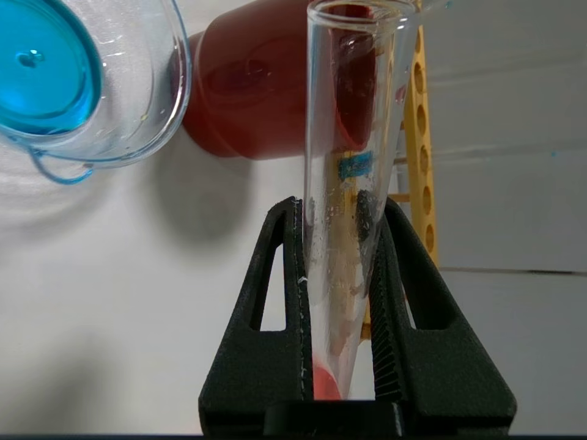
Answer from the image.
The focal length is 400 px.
Length of the straight line joining pixel (126,271) and pixel (172,106)? I need it in inches. Reply in plain English. A string stretched from pixel (126,271) to pixel (172,106) would measure 3.4 in.
Tell me the distance between the camera and pixel (428,379). I need it in inches. Reply in plain English. The camera's distance to pixel (428,379) comes out to 3.0 in.
Guess how far pixel (284,26) is from the lens. I need it in inches. Reply in plain English. Pixel (284,26) is at a depth of 6.3 in.
camera to pixel (172,106) distance pls
I need it in inches. Reply in plain English. In camera coordinates, pixel (172,106) has a depth of 8.1 in.
